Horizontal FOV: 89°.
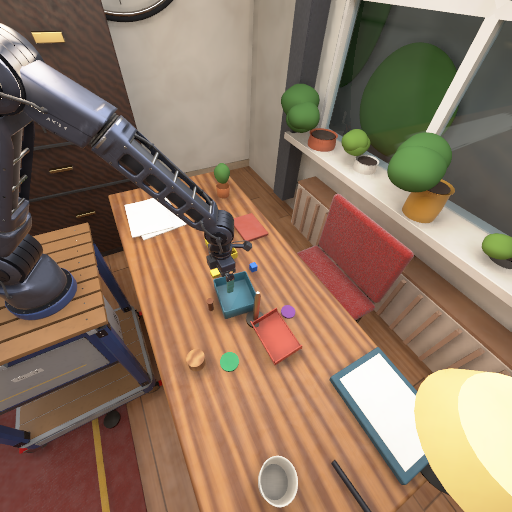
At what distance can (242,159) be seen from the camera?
3.164m

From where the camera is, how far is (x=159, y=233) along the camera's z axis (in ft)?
4.141

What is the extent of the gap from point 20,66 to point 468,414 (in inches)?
34.84

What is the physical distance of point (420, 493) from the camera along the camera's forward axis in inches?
49.10

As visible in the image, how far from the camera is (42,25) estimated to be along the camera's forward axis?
1166 millimetres

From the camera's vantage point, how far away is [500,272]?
3.668 ft

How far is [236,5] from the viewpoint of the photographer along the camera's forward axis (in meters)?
2.134

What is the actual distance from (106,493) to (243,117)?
122.38 inches

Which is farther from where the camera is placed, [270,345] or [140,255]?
[140,255]

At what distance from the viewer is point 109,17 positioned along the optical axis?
179.2 cm

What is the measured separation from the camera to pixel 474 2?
1.040 m

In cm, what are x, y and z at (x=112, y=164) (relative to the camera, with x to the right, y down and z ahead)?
(-29.6, -18.9, 53.3)

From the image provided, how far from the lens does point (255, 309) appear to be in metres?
0.908

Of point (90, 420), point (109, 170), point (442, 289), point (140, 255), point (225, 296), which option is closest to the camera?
point (225, 296)

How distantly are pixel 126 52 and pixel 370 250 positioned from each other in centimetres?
231.8

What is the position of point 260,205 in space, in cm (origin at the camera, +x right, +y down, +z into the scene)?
(4.7, -53.1, 271.8)

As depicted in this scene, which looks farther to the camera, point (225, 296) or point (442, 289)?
point (442, 289)

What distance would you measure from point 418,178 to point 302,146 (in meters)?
0.982

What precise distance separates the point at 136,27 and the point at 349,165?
6.203ft

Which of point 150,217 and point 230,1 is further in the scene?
point 230,1

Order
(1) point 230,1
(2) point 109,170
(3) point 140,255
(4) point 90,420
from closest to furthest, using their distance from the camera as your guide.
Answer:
(3) point 140,255 → (4) point 90,420 → (2) point 109,170 → (1) point 230,1

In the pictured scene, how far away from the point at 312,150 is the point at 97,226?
1.668 m

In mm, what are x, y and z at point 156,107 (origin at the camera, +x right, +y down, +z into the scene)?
(-903, -1348, 2346)
